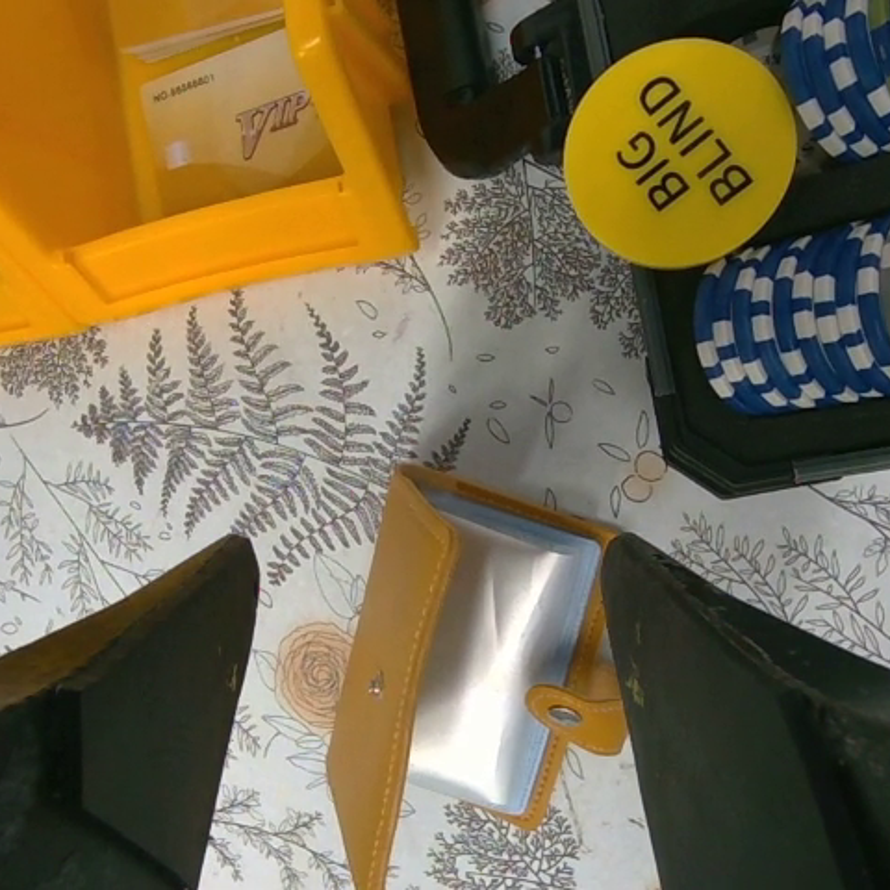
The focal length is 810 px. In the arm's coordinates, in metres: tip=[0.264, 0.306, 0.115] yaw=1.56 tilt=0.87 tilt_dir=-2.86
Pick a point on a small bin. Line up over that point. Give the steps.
Small bin: pixel (17, 115)
Spot straight below the gripper: (547, 493)
Offset right in the image ≈ -0.146 m
Offset up in the image ≈ 0.115 m
Image right, in the arm's axes = (cos(yaw), sin(yaw)) = (cos(1.56), sin(1.56)) = (0.011, 1.000)
Image up, in the arm's axes = (-sin(yaw), cos(yaw)) = (-1.000, 0.011)
Move = offset right × image right + offset up × image up = -0.146 × (0.011, 1.000) + 0.115 × (-1.000, 0.011) = (-0.117, -0.145) m
Target = tip + move = (0.264, 0.306) + (-0.117, -0.145) = (0.147, 0.161) m
Length of the move = √((-0.117)² + (-0.145)²) = 0.186 m
Lined up before the move (within 0.02 m)? 0.186 ≥ 0.02, so no
